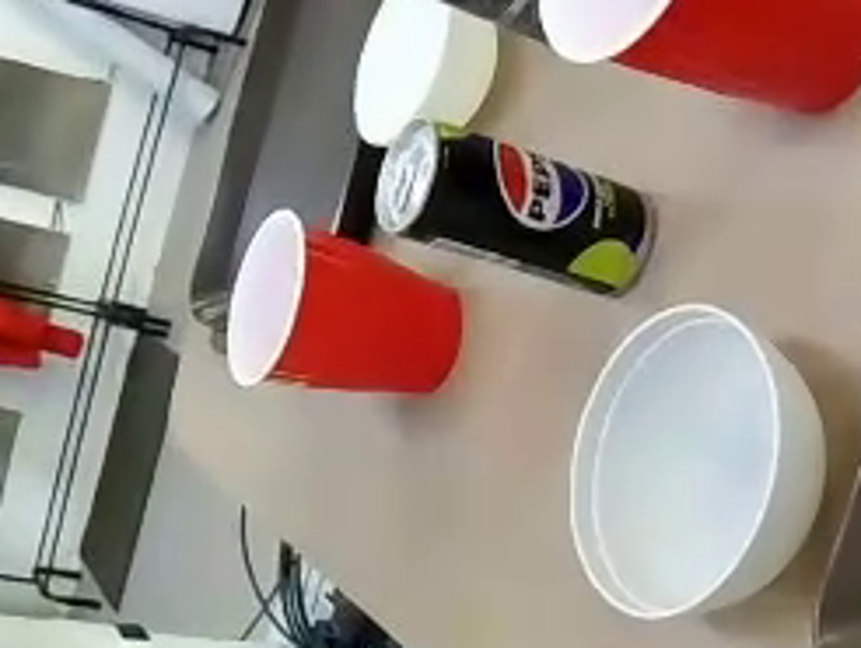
longest side of the can seen at 460,190:
4.9 inches.
the can seen at 460,190 measured width:
1.9 inches.
the can seen at 460,190 depth value:
19.9 inches.
